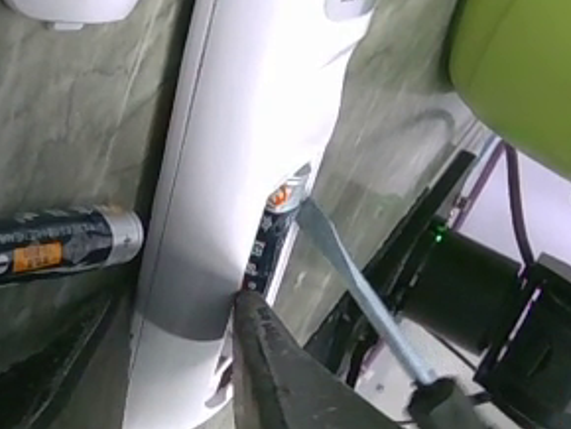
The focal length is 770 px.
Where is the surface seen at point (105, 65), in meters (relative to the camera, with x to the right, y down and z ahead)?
(-0.026, -0.021, 0.109)

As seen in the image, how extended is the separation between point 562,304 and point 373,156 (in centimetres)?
17.9

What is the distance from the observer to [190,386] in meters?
0.158

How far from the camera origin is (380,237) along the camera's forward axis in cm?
41.0

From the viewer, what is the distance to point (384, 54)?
0.245 meters

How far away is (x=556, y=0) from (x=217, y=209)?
7.66 inches

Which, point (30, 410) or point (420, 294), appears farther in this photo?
point (420, 294)

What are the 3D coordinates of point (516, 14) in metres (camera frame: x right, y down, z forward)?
(0.083, -0.073, 0.288)

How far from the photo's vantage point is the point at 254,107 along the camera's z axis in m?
0.122

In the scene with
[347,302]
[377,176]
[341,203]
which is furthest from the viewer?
[347,302]

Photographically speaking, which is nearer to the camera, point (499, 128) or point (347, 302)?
point (499, 128)

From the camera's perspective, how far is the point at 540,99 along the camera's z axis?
29.5 centimetres

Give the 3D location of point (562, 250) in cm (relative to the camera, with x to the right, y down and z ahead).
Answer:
(27.1, 3.6, 78.9)

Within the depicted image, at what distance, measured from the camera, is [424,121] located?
361mm

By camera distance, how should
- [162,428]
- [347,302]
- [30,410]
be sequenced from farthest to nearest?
[347,302] → [162,428] → [30,410]

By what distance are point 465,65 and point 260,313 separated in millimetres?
215

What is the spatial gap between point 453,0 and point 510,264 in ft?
0.688

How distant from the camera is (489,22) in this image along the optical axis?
0.297m

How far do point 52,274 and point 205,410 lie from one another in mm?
74

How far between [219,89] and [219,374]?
69 mm

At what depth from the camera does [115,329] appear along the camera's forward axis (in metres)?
0.126

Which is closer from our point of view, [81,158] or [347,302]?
[81,158]

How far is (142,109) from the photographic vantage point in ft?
0.409
